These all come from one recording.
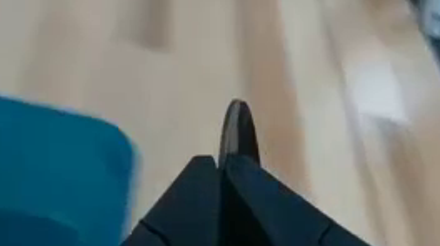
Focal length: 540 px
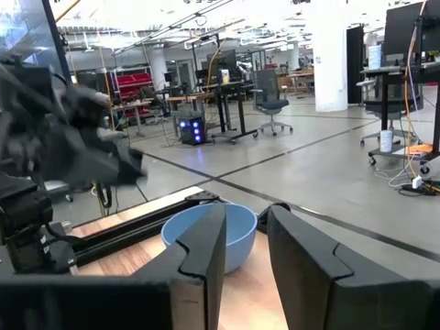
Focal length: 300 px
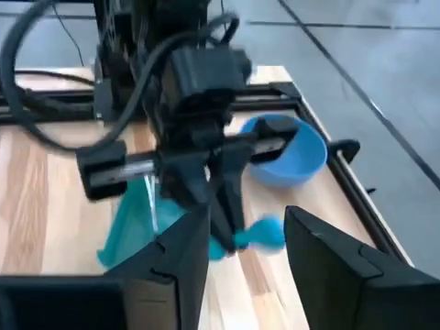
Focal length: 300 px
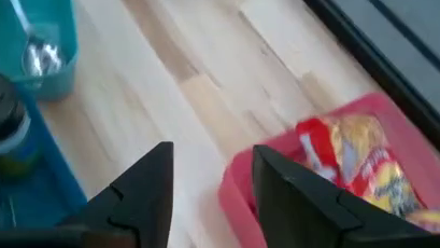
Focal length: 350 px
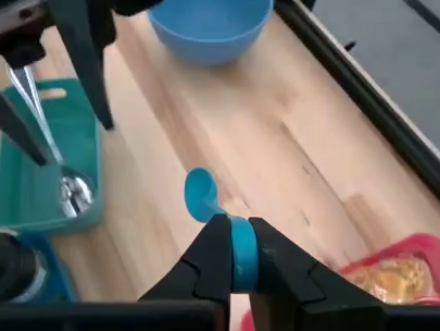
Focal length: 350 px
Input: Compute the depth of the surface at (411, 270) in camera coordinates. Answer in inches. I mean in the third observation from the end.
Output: About 2.4 inches.
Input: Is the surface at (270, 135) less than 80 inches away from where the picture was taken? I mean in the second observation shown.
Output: no
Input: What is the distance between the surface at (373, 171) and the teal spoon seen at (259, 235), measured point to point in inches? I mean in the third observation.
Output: Roughly 75.0 inches.
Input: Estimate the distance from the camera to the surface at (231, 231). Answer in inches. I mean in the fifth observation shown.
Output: Estimated at 3.6 inches.
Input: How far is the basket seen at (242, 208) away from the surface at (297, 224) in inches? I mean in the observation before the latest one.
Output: About 8.0 inches.
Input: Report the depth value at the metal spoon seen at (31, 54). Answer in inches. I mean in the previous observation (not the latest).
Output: About 12.2 inches from the camera.
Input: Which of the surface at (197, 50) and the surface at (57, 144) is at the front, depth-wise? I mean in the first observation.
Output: The surface at (57, 144) is closer to the camera.
